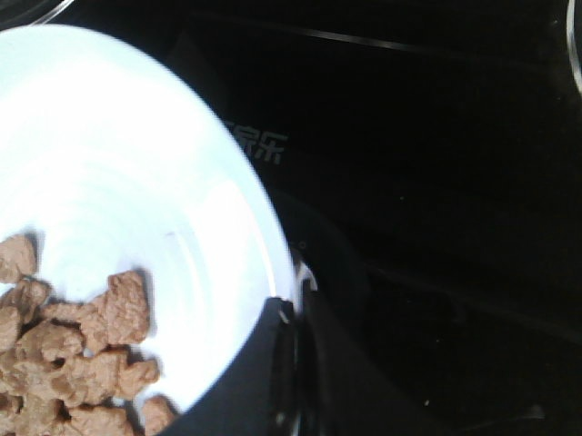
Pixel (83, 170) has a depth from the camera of 6.1 inches.
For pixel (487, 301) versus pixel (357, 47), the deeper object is pixel (357, 47).
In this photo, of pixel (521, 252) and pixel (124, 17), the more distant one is pixel (124, 17).
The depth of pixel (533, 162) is 7.4 inches.
